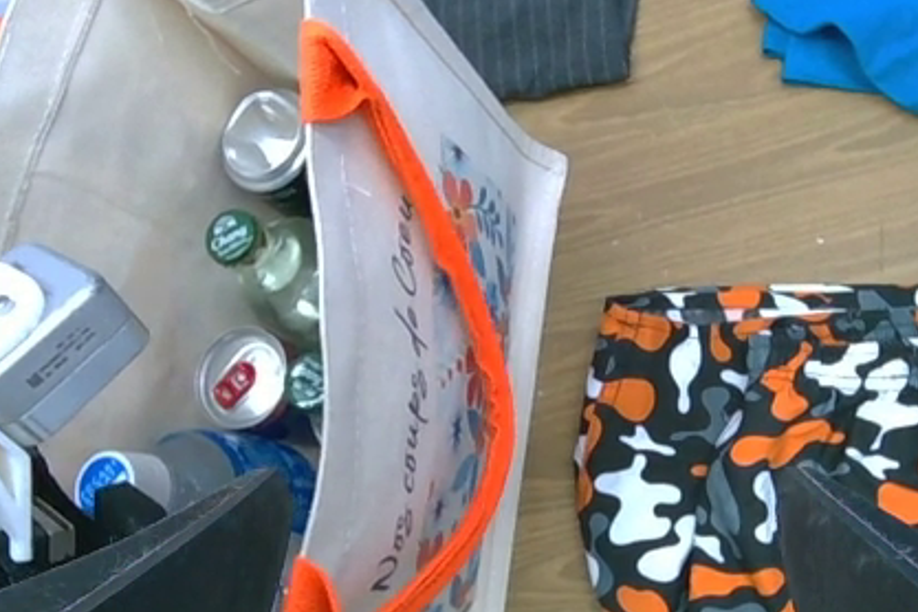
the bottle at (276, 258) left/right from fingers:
0.13m left
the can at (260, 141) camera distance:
0.43m
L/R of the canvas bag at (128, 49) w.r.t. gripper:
Left
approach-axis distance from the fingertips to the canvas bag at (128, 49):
0.28m
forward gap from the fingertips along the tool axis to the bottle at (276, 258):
0.24m
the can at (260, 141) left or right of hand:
Left
